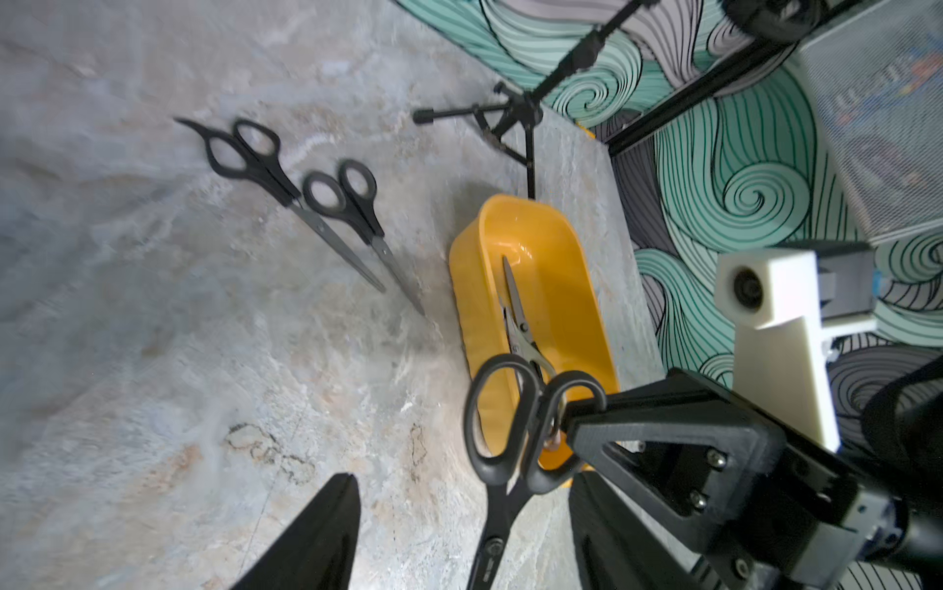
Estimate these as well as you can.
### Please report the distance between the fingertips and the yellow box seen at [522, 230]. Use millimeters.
313 millimeters.

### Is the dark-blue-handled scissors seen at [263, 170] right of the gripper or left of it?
Left.

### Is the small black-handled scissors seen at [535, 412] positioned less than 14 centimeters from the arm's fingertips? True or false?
True.

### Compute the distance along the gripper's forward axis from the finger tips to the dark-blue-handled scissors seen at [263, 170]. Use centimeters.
18.9 centimeters.

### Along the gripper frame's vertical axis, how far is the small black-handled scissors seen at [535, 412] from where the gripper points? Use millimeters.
Down 27 millimeters.

